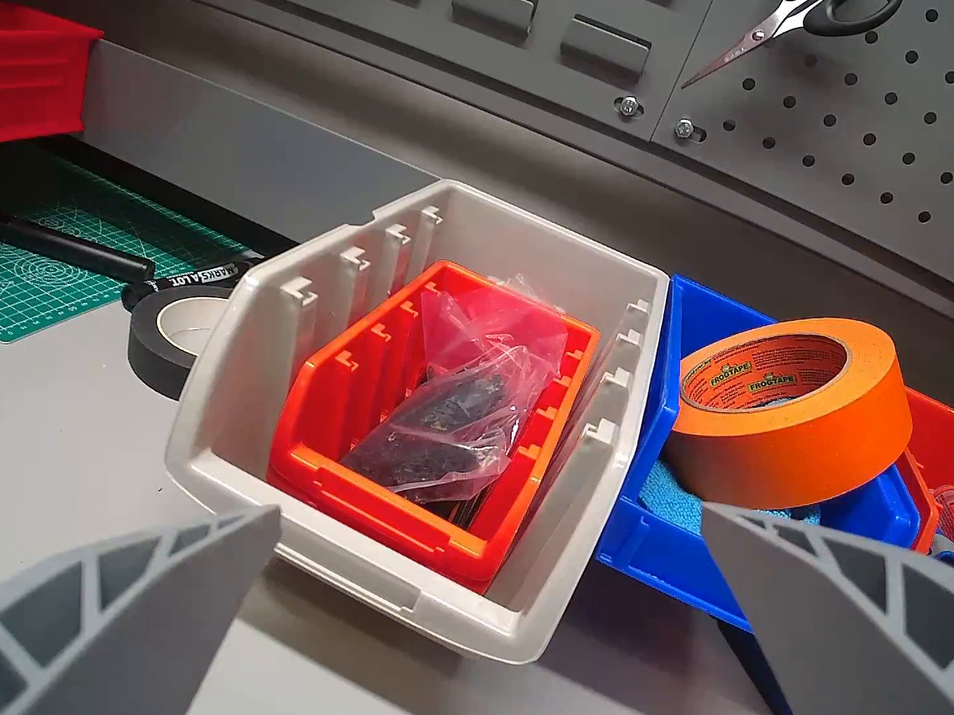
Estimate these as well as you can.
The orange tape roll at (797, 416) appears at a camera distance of 23.7 centimeters.
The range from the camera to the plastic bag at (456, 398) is 30.5 centimeters.
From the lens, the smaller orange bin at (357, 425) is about 28.5 centimeters away.
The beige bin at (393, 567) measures 14.9 centimeters across.
